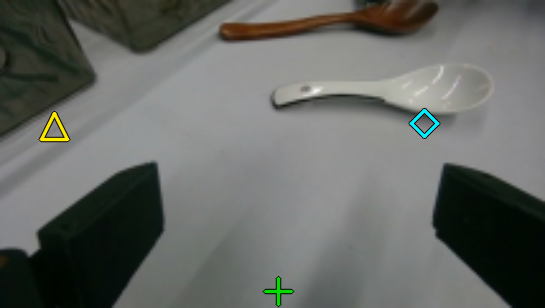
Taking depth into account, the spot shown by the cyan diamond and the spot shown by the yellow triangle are 221 millimetres apart.
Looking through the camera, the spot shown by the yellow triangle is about 155 millimetres away.
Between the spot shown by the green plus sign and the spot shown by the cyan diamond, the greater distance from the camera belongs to the spot shown by the cyan diamond.
